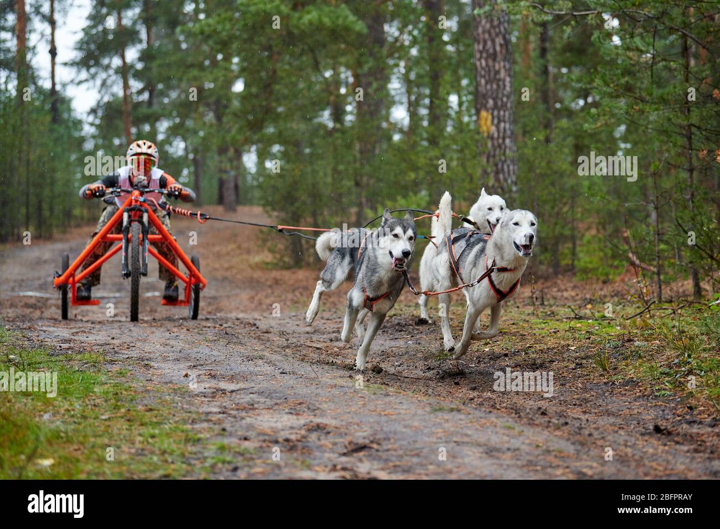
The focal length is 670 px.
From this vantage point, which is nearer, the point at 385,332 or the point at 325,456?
the point at 325,456

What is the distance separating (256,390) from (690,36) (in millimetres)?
6169

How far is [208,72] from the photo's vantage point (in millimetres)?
22078

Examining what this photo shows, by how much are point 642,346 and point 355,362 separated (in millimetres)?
2936

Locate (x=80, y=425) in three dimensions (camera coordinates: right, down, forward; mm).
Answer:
(-1744, 1002, 4203)

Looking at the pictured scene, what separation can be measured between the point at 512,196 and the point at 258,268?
29.4 ft

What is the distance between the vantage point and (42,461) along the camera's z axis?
350 centimetres

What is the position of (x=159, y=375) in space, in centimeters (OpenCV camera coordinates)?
(-172, 95, 577)

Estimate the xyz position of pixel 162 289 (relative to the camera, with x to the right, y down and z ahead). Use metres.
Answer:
(-4.62, 0.59, 15.73)

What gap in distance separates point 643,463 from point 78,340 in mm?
5909

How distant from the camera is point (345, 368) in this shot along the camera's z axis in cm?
671

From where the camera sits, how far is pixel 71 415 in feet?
14.5

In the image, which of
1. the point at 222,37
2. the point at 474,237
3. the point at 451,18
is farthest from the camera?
the point at 451,18

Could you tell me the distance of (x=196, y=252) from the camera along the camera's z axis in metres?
25.5

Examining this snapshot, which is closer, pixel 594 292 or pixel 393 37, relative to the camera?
pixel 594 292

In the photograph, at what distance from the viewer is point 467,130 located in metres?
13.8

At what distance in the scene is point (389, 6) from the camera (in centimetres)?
2111

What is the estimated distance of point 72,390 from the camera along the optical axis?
503 centimetres

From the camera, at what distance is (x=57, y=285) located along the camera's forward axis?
9047 mm

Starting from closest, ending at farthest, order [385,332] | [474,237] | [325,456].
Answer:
[325,456] < [474,237] < [385,332]

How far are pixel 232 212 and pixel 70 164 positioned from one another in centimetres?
922

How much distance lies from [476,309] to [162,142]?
33.6 m

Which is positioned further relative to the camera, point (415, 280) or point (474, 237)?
point (415, 280)
